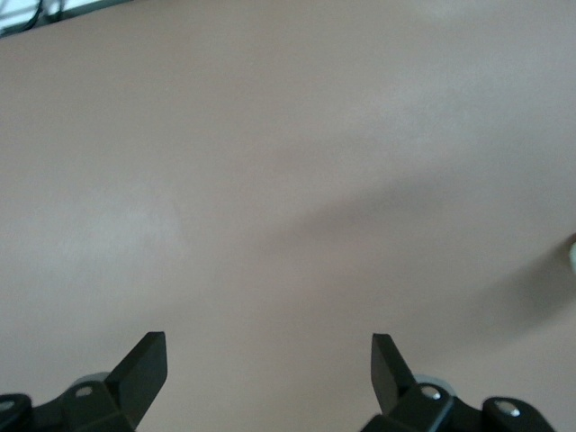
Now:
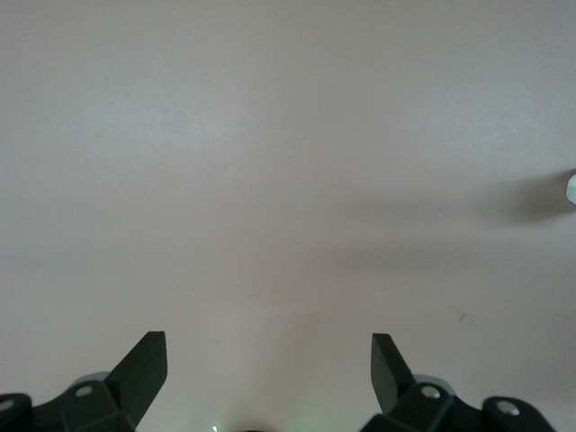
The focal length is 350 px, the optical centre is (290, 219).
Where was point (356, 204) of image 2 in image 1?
[312, 392]
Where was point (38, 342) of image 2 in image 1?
out of view
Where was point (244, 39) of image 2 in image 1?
[69, 240]
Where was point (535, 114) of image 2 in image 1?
[497, 191]
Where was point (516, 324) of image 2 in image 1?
out of view
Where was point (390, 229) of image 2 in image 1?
[368, 404]
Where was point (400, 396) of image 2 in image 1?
on the gripper
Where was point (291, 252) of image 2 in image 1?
out of view
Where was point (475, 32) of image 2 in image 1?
[381, 120]
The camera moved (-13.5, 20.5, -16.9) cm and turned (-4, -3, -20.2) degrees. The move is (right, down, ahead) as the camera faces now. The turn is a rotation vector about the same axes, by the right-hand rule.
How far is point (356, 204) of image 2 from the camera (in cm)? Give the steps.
In image 1: (312, 392)
Lens distortion: small
Without the rotation = (312, 392) rotated by (4, 3, 20.2) degrees = (274, 363)
Disparity in y = 363 - 204 = 159 px
Pixels from centre = 363 - 219 = 144 px
Depth = (focal length * move down - pixels from centre * move ahead) / disparity = (350 * 20.5 - 144 * (-16.9)) / 159 = (7175 - (-2433.6)) / 159 = 9608.6 / 159 = 60.4 cm
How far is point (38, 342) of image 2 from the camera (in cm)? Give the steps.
In image 1: out of view, so can't triangulate
Depth by eye ≈ 64.7 cm
